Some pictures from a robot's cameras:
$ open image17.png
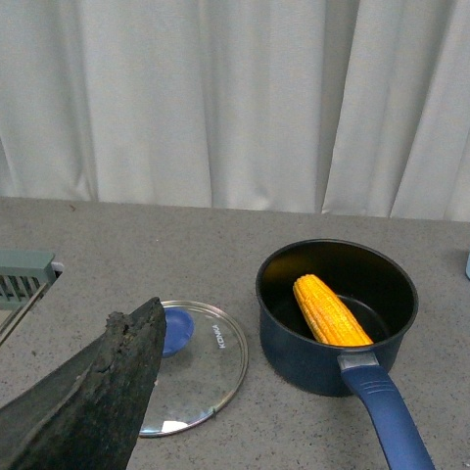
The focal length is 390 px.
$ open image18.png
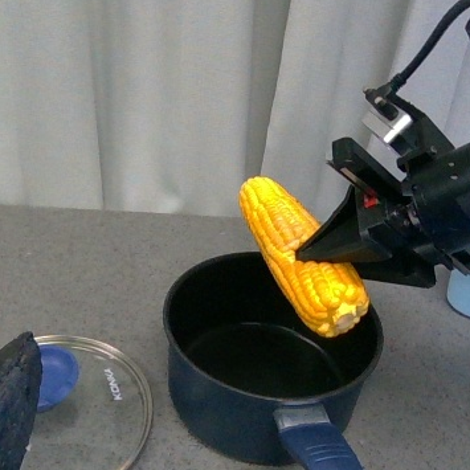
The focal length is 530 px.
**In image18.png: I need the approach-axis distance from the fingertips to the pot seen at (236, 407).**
17.6 cm

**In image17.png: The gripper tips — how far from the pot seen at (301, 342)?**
26.1 cm

